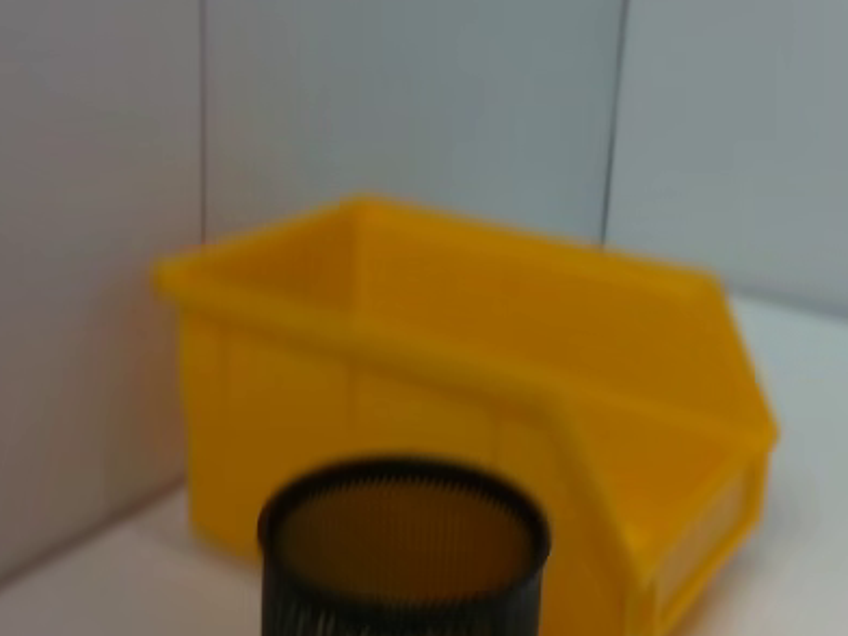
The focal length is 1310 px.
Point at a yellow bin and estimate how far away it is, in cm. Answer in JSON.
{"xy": [364, 327], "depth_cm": 47.2}
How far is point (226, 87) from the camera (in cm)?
57.8
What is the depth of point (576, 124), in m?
0.883
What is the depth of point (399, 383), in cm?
46.9
